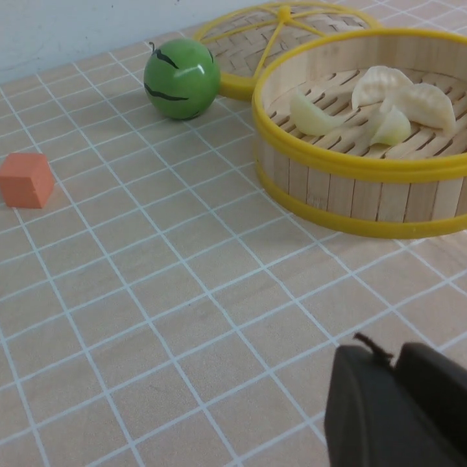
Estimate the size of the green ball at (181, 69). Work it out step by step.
Real span ≈ 7.7 cm
Edge pixels: (181, 38), (181, 119)
Span in pixels = 119 − 38 = 81 px
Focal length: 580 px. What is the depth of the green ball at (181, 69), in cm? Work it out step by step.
Distance = focal length × real span / span in pixels = 580 × 7.7 / 81 = 55.1 cm
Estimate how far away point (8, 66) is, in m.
0.734
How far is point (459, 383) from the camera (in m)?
0.099
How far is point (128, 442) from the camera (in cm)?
34.7
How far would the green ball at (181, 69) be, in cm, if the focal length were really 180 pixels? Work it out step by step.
Distance = focal length × real span / span in pixels = 180 × 7.7 / 81 = 17.1 cm
